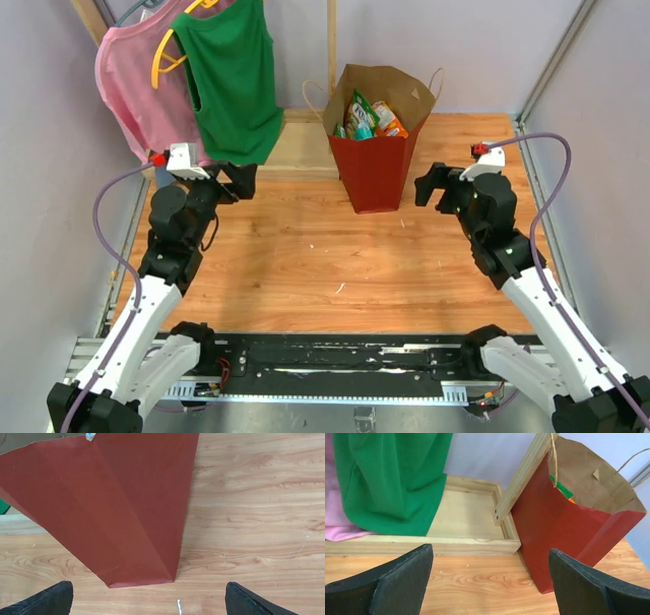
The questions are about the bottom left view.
Q: From fingertips to the paper bag at column 114, row 490, what's the distance?
A: 0.129 metres
